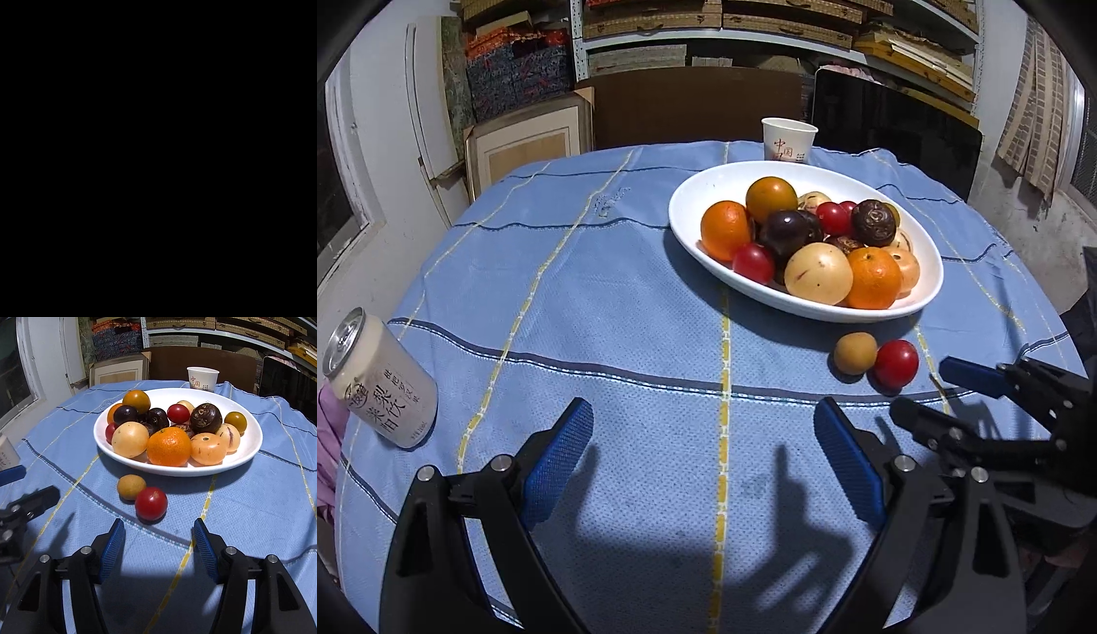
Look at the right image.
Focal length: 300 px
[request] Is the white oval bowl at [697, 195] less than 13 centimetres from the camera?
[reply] No
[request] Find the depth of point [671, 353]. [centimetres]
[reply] 18.3 centimetres
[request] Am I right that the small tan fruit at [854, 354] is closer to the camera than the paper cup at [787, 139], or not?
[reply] Yes
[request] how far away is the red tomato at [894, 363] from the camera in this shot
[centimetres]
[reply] 14.9 centimetres
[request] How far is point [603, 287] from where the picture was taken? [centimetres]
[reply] 22.1 centimetres
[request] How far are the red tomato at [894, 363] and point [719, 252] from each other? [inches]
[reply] 5.5 inches
